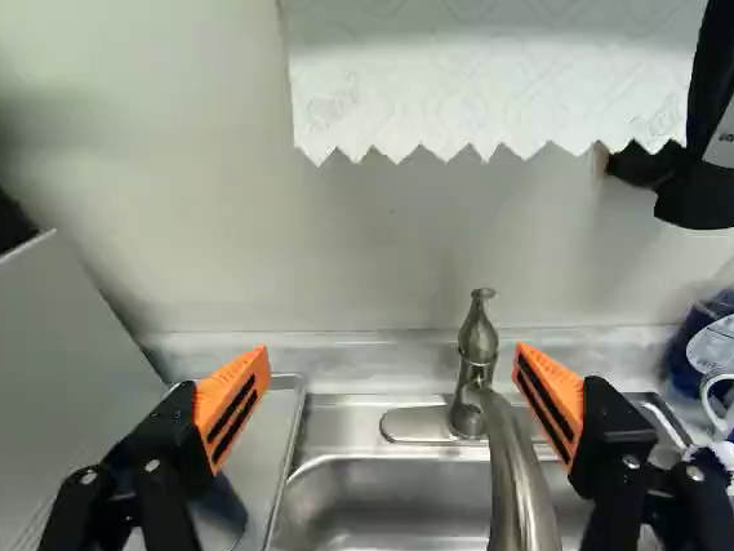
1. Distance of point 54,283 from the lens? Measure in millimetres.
360 millimetres
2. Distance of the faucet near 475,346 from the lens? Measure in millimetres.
348 millimetres
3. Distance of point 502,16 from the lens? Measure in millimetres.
139 millimetres
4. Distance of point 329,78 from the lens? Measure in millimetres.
155 millimetres
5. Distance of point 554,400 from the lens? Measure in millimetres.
128 millimetres
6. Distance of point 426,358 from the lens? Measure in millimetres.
494 millimetres
